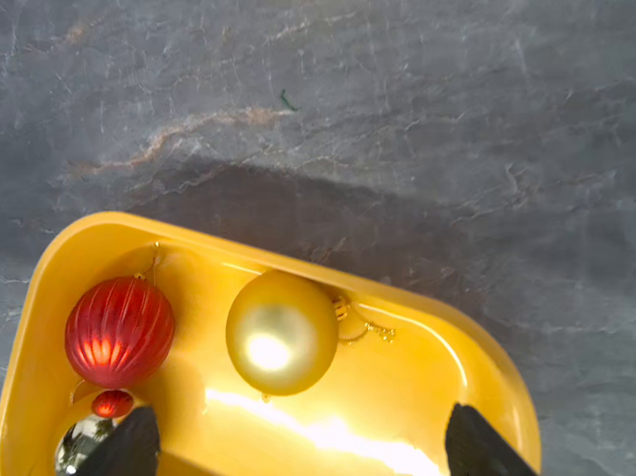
Relative to the gripper, how far over to the left or right is the red bauble located at (122, 322)?
[A] 0.096m left [B] 0.096m right
=> A
Give the horizontal offset in the image from the fingertips to the matte gold bauble located at (282, 316).
=> 0.009m left
Along the gripper's axis, how far is the matte gold bauble located at (282, 316) ahead of the jaws?
[A] 0.056m [B] 0.086m [C] 0.133m
=> B
How far away along the pointing direction is the red bauble located at (122, 322) from the gripper fingertips?
[A] 0.049m [B] 0.103m [C] 0.024m [D] 0.011m
=> B
